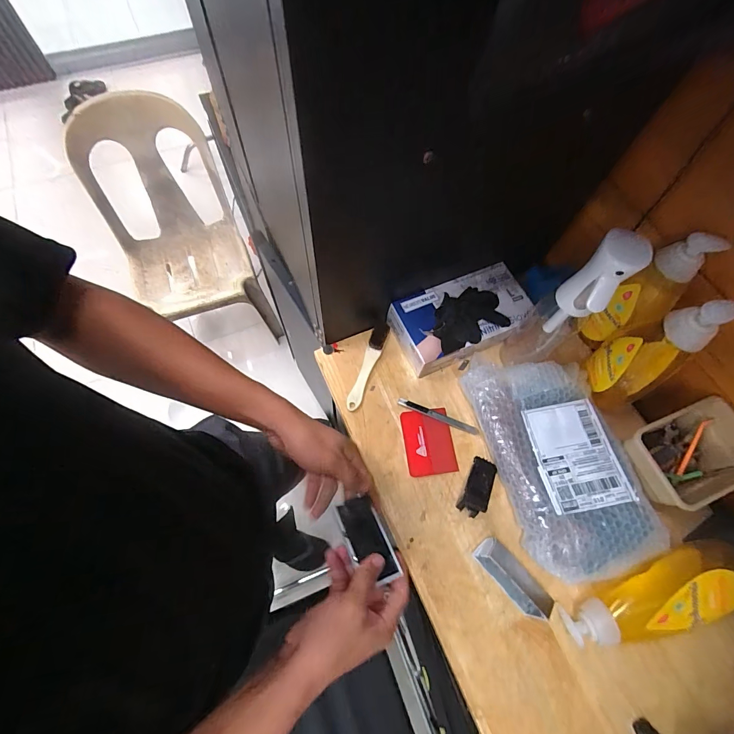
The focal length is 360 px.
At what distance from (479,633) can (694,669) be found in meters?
0.270

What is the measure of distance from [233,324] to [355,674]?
4.200ft

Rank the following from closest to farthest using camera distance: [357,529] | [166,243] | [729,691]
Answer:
1. [357,529]
2. [729,691]
3. [166,243]

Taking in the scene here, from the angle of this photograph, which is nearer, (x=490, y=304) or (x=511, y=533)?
(x=511, y=533)

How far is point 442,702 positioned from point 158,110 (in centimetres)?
172.6

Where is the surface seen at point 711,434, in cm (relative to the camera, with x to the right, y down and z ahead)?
(50.7, 9.9, 53.6)

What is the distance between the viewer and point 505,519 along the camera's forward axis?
0.542 meters

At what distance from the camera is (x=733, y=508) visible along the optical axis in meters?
0.525

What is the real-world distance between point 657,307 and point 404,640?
93.5 cm

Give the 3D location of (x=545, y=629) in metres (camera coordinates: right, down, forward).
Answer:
(0.237, 0.349, 0.486)

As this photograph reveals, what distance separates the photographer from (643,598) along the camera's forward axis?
471mm

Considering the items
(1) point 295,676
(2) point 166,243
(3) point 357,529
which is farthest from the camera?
(2) point 166,243

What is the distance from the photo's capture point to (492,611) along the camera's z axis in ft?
1.608

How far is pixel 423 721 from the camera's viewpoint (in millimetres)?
826

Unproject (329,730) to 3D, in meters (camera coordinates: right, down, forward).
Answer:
(-0.087, 0.851, 0.854)

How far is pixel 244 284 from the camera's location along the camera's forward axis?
4.018ft

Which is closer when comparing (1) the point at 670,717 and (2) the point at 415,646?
(1) the point at 670,717

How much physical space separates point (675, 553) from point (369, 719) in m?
0.796

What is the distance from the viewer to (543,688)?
1.500 ft

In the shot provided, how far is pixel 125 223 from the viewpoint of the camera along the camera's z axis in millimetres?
1238

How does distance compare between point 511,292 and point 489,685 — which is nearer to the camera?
point 489,685

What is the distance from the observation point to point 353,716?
2.839ft

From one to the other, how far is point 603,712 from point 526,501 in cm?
26.4
